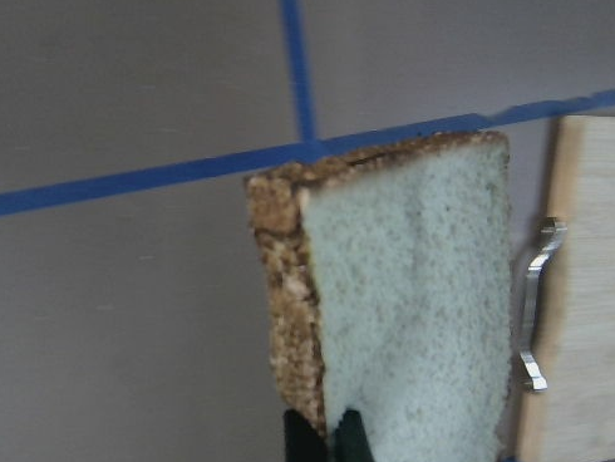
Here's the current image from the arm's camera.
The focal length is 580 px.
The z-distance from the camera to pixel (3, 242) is 26.5 cm.
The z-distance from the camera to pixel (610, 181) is 36.4 cm.
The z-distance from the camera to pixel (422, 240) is 16.1 cm.
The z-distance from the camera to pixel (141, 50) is 26.7 cm.
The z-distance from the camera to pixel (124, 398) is 30.4 cm.
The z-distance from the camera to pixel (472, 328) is 18.4 cm.
